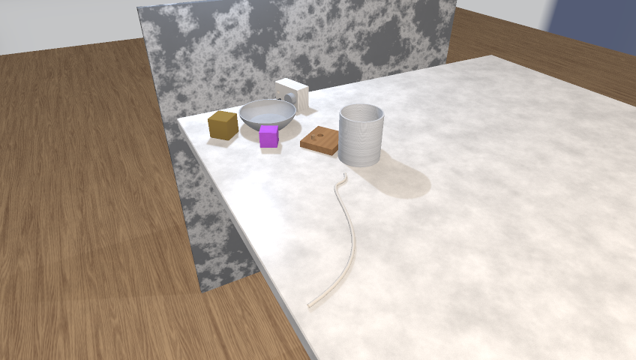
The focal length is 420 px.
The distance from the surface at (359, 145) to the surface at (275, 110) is 31.3 cm.
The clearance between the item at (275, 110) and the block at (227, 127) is 0.8 cm.
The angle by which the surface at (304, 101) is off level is 90°.
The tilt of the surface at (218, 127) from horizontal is 90°.
